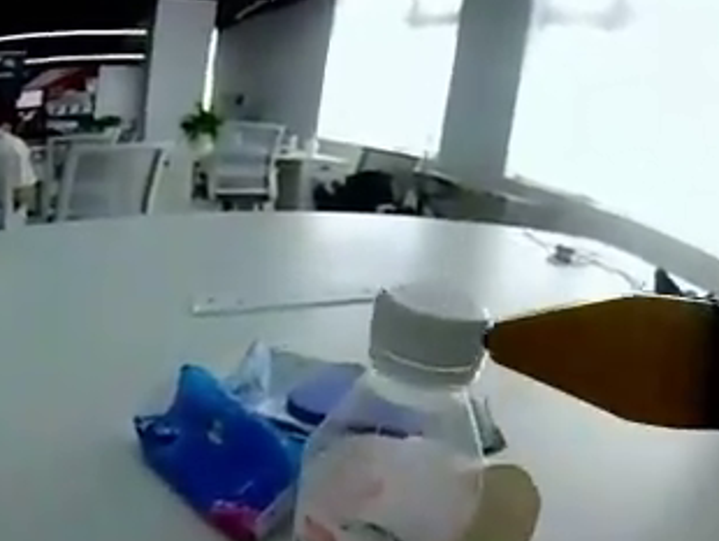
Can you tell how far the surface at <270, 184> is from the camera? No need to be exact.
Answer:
I'd estimate 349 cm.
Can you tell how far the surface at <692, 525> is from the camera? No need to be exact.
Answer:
I'd estimate 30 cm.
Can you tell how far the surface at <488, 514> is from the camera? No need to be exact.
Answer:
I'd estimate 21 cm.
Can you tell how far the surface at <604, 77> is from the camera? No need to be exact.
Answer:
I'd estimate 240 cm.
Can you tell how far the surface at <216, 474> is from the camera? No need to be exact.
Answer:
I'd estimate 27 cm.
